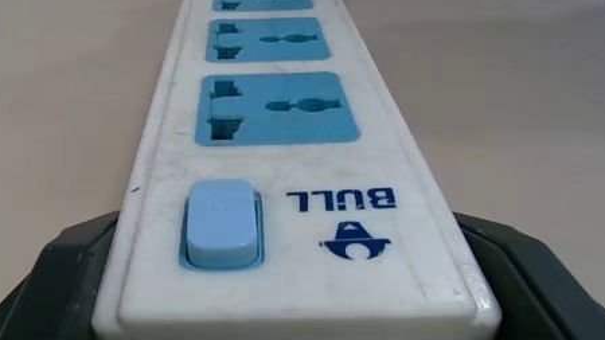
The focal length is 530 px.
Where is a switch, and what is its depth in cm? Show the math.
Location: (222, 233)
Opposite edges: (185, 226), (257, 223)
Apparent size = sqrt((257 - 185)^2 + (226 - 223)^2) = 72 px
True size ≈ 1.1 cm
Distance = focal length * true size / apparent size = 530 * 1.1 / 72 = 8.1 cm
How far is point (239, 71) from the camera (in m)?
0.132
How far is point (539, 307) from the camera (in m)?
0.065
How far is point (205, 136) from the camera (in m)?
0.106
